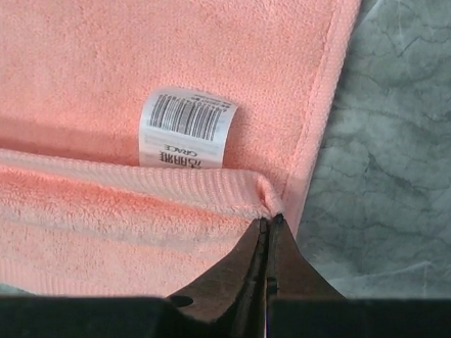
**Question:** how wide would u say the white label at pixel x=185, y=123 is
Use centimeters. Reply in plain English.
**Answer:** The white label at pixel x=185, y=123 has a width of 3.2 cm.

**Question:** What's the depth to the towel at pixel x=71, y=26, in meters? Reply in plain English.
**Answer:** From the viewpoint of this photo, the towel at pixel x=71, y=26 is 0.144 m away.

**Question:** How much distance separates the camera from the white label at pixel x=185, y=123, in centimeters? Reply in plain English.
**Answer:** From the lens, the white label at pixel x=185, y=123 is about 14.0 cm away.

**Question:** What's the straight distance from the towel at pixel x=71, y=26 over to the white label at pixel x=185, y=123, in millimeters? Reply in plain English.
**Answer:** distance from the towel at pixel x=71, y=26 to the white label at pixel x=185, y=123 is roughly 56 mm

